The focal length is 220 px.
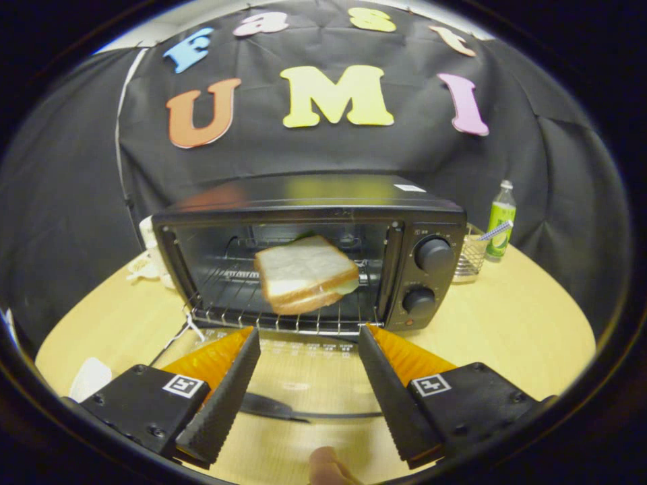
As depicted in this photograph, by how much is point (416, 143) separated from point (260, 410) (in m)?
0.770

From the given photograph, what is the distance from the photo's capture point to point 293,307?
0.212m

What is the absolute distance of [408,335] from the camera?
0.845 feet

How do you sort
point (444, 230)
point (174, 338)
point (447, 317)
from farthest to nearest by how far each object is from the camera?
point (447, 317), point (174, 338), point (444, 230)

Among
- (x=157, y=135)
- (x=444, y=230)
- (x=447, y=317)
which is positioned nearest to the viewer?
(x=444, y=230)

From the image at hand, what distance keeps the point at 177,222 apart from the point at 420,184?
0.653m

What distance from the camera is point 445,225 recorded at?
0.183m

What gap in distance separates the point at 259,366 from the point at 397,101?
2.694 ft

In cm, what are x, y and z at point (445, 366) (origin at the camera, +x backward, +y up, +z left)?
(-8.1, -7.0, -6.2)

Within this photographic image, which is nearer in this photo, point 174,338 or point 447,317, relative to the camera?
point 174,338

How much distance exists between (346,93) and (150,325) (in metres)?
0.831

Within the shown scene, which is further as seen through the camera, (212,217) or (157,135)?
(157,135)

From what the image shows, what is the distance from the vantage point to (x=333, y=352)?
9.36 inches

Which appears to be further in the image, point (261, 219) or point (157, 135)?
point (157, 135)

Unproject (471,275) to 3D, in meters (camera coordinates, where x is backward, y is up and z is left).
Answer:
(-0.354, -0.068, -0.288)

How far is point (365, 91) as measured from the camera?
535 mm

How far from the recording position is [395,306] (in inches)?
8.81

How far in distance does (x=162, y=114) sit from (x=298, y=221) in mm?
885

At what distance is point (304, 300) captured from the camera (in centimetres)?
21.2

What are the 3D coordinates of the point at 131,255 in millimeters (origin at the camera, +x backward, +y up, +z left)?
(-714, -56, 858)

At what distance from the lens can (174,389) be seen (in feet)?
0.166

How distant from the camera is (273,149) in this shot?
611mm

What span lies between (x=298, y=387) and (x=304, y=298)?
117mm
